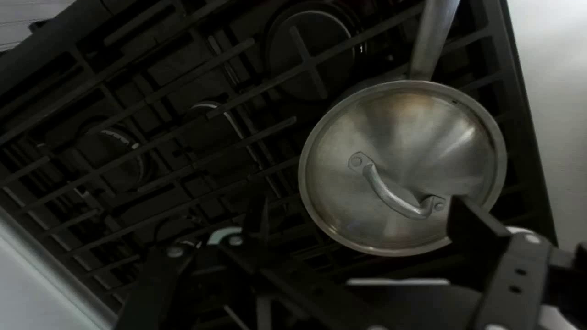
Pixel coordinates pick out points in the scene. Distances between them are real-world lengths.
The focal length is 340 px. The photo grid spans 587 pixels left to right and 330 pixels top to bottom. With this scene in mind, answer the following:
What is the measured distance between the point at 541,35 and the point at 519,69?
4.4cm

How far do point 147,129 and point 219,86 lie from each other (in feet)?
0.423

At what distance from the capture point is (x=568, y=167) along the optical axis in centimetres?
45.3

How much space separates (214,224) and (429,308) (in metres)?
0.483

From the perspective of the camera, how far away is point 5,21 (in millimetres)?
435

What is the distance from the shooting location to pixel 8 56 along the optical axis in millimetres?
428

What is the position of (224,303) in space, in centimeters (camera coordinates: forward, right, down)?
(11.4, -2.4, 4.6)

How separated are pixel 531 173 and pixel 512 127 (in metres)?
0.075

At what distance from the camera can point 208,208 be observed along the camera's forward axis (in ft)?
1.700

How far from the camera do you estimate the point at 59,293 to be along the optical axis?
2.019 feet

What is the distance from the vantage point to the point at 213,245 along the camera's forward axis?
0.117 m

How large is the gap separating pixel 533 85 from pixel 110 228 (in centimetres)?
65.9

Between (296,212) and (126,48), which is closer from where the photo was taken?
(126,48)

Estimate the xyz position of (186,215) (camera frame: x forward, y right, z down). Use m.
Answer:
(0.526, -0.171, 0.076)

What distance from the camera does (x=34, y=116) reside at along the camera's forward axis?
0.477 m

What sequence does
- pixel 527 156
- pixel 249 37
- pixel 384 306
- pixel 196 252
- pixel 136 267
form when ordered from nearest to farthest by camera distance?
1. pixel 384 306
2. pixel 196 252
3. pixel 249 37
4. pixel 527 156
5. pixel 136 267

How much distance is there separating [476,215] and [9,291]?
0.729m

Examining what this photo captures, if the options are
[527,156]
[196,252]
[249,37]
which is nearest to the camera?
[196,252]

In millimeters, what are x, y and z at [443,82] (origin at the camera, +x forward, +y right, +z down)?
(413, 181, -104)

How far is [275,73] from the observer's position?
423 millimetres

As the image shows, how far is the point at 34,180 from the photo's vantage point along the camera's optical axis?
0.551 m

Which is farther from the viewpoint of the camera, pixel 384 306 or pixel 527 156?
pixel 527 156

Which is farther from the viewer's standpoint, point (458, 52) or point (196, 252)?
point (458, 52)
